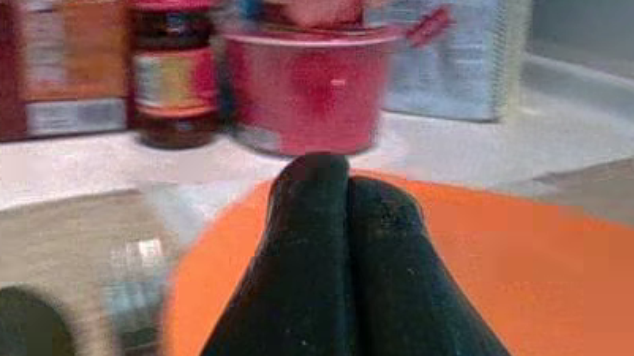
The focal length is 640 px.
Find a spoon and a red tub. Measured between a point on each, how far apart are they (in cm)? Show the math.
Spoon: pixel (21, 348), depth ≈ 23.5 cm
Red tub: pixel (309, 92), depth ≈ 42.4 cm
Difference across the image ≈ 16.0 cm
Depth difference = 42.4 - 23.5 = 18.9 cm
Straight-line distance = √(difference across the image² + depth difference²) = √(16.0² + 18.9²) = 24.8 cm
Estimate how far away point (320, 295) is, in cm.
6.6
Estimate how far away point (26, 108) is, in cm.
46.3
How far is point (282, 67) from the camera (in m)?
0.418
